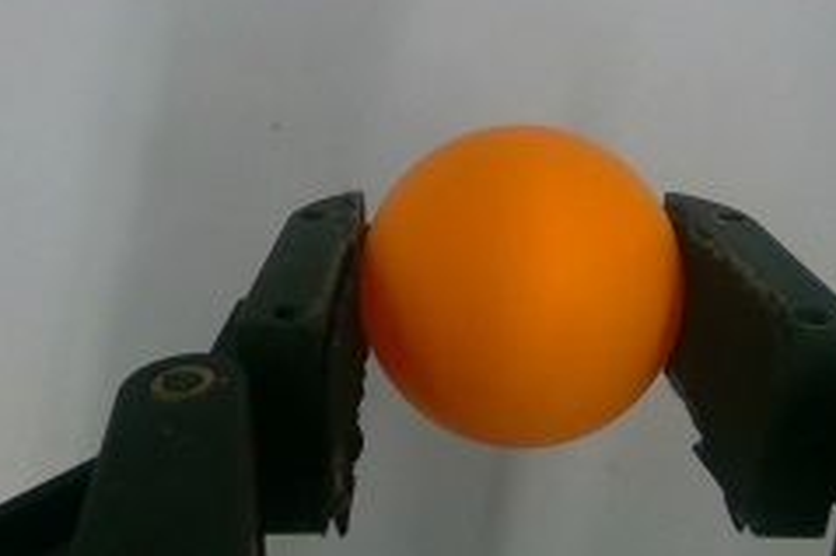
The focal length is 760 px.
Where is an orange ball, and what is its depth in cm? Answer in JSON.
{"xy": [522, 278], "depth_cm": 7.5}
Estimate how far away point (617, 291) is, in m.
0.077
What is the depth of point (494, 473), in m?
0.169
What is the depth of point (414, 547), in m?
0.171
